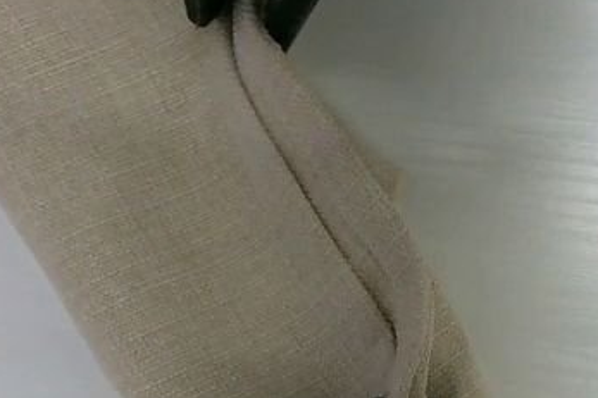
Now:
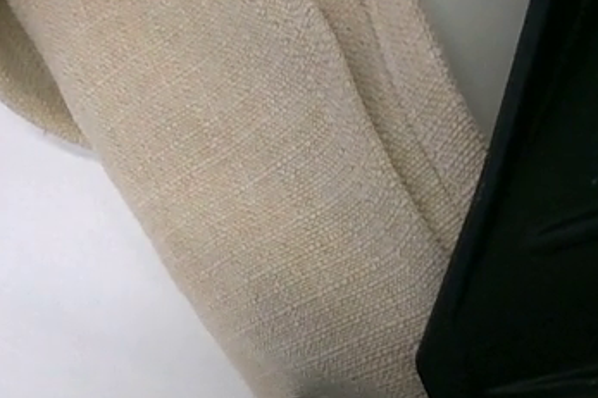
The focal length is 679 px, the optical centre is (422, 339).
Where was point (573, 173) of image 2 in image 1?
moved
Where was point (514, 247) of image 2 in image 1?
moved
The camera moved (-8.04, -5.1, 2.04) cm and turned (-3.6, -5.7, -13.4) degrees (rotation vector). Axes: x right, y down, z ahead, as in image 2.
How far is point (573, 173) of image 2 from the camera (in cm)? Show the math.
In image 1: it moved, so can't triangulate
Depth by eye ≈ 8.0 cm
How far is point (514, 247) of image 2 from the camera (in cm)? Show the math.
In image 1: it moved, so can't triangulate
Depth by eye ≈ 9.0 cm
